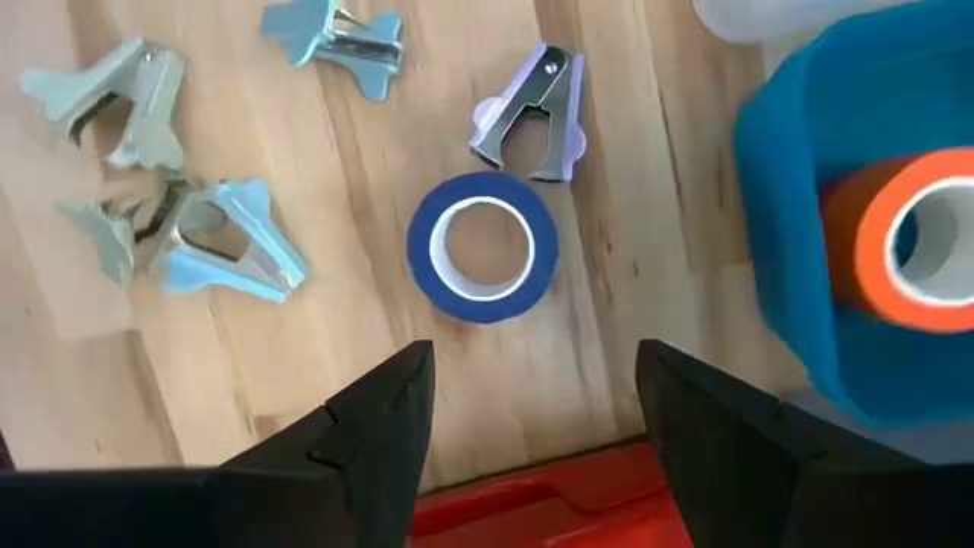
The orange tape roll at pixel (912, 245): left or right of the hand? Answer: Right.
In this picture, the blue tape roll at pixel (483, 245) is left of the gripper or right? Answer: Left.
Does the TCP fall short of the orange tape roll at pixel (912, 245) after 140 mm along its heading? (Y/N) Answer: N.
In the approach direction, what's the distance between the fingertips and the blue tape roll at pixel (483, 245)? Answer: 119 mm.
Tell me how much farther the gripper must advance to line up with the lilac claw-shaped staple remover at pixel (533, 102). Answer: 113 mm.
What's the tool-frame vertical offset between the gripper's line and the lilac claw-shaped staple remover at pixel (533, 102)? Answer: Up: 50 mm.
